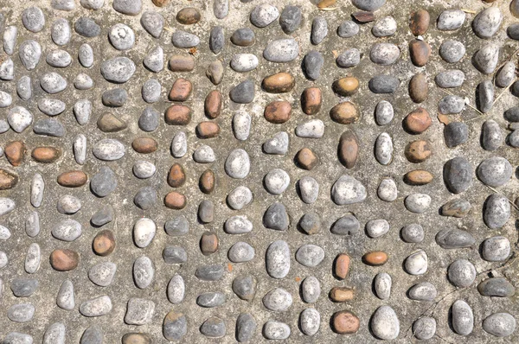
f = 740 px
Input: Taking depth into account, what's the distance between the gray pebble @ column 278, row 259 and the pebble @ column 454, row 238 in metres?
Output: That's roughly 0.268m.
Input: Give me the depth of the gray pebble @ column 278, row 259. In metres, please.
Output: About 1.121m.
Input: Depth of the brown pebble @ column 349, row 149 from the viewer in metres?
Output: Roughly 1.117m from the viewpoint.
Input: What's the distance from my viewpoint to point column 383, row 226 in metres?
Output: It's 1.120m away.
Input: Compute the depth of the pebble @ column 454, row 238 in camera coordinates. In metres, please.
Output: Maybe 1.114m.
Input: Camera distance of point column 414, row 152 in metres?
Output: The depth is 1.118m.
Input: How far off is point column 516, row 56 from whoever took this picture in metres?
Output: Estimated at 1.126m.
